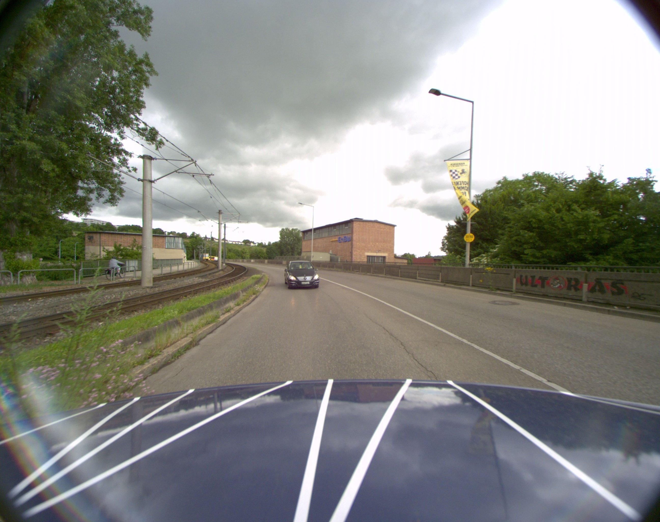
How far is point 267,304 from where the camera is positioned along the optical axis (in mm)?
9123

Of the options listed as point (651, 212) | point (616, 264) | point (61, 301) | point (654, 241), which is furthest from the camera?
point (654, 241)

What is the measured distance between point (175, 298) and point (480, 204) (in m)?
25.6

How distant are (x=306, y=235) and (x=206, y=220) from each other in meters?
35.1

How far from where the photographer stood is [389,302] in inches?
355

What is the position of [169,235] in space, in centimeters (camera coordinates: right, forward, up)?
(-3057, 4383, 527)

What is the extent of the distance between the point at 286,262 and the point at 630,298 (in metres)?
43.9

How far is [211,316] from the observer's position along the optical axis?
5.68 meters

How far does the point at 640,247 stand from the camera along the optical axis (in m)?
10.8

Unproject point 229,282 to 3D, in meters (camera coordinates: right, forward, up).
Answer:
(-6.73, 15.24, -1.23)

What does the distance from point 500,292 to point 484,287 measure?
0.82 metres

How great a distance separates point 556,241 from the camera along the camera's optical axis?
13625 millimetres

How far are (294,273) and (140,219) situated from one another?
26.4 feet

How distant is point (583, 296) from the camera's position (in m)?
6.76

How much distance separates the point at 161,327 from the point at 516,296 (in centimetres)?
1075

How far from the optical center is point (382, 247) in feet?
152

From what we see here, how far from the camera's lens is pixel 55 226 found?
48.4 ft

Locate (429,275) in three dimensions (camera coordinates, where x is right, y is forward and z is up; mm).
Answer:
(5906, 13929, -727)

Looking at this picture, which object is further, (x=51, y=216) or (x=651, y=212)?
(x=51, y=216)

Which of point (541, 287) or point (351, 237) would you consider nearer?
point (541, 287)

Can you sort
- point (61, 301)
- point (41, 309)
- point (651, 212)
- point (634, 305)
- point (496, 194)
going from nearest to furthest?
1. point (634, 305)
2. point (41, 309)
3. point (61, 301)
4. point (651, 212)
5. point (496, 194)

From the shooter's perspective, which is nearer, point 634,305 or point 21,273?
point 634,305

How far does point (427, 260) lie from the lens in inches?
1414
